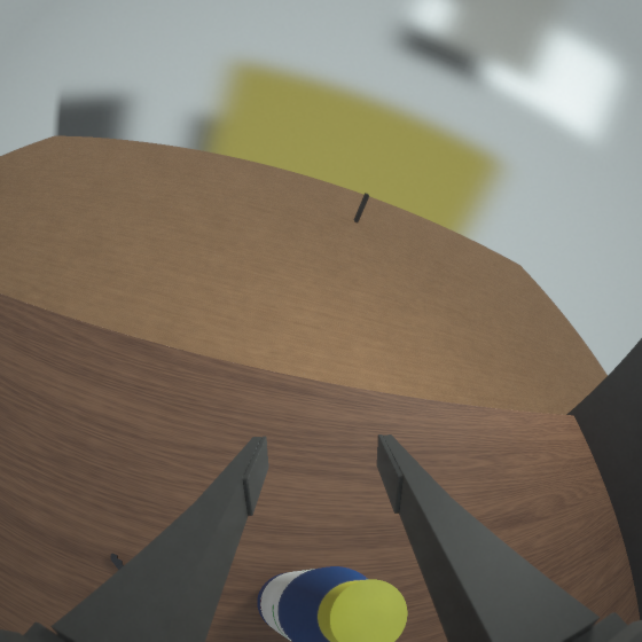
Depth of the bottle at pixel (x=335, y=610) from the viewer? Give it in centimeters. Return JSON.
=> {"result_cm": 7}
At what distance from the camera does pixel (x=304, y=252) appear? Give it in centimeters. Return JSON.
=> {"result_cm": 218}
please estimate depth for pixel (x=167, y=248)
Give it in centimeters. Return JSON.
=> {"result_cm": 169}
Is pixel (x=425, y=347) further away from the camera than pixel (x=2, y=380)? Return JSON.
=> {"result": true}
Quick check: how far is the bottle at pixel (x=335, y=610) from pixel (x=314, y=319)? Give it in centimeters. Return JSON.
=> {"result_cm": 158}
